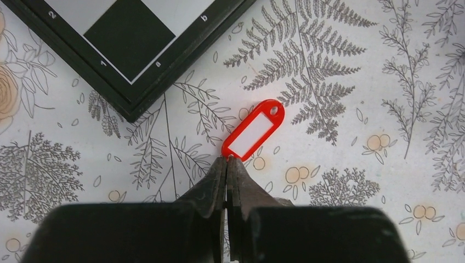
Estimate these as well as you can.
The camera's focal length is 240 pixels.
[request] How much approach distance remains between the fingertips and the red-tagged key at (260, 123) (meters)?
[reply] Around 0.021 meters to go.
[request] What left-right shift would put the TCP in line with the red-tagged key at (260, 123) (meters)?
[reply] Should be 0.019 meters right.
